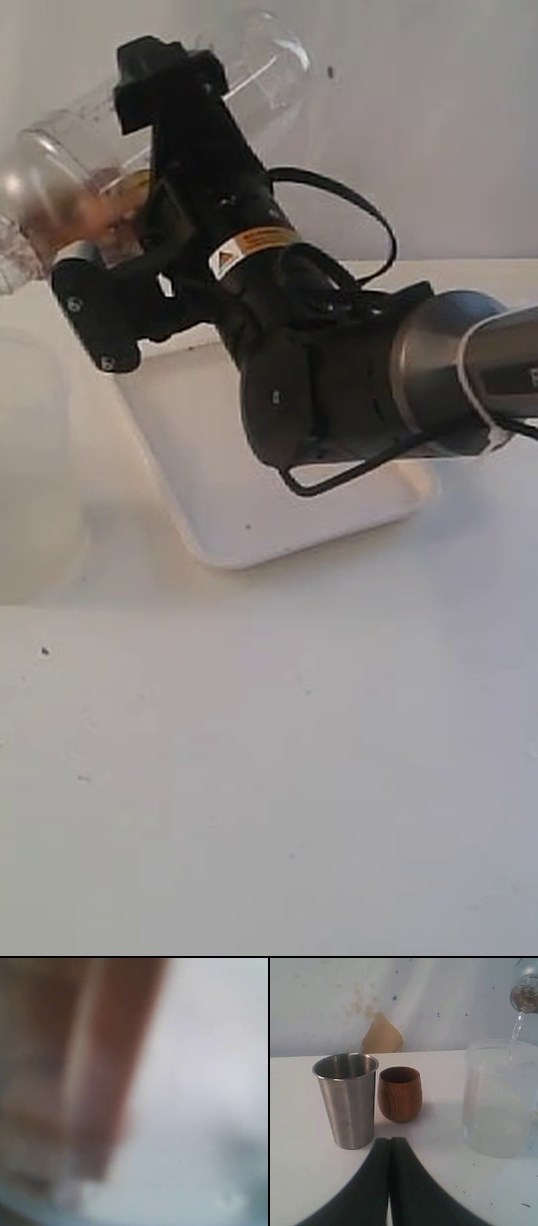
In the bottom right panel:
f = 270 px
Query: Can you tell how far the tumbler at column 347, row 1101 is from the camera? [mm] A rough figure will do. Tell me briefly.
Result: The tumbler at column 347, row 1101 is at a depth of 347 mm.
Query: Can you tell how far the frosted tub at column 501, row 1097 is from the camera? [mm] A rough figure will do. Tell me briefly.
Result: The frosted tub at column 501, row 1097 is at a depth of 343 mm.
Query: Can you tell how far the wooden cup at column 399, row 1093 is from the camera? [mm] A rough figure will do. Tell me briefly.
Result: The wooden cup at column 399, row 1093 is at a depth of 430 mm.
Query: Can you tell how far the point at column 460, row 1155 is from the camera? [mm] A rough figure will do. Tell me briefly.
Result: The point at column 460, row 1155 is at a depth of 402 mm.
Query: Can you tell how far the point at column 526, row 1075 is from the camera? [mm] A rough figure will do. Tell me briefly.
Result: The point at column 526, row 1075 is at a depth of 321 mm.
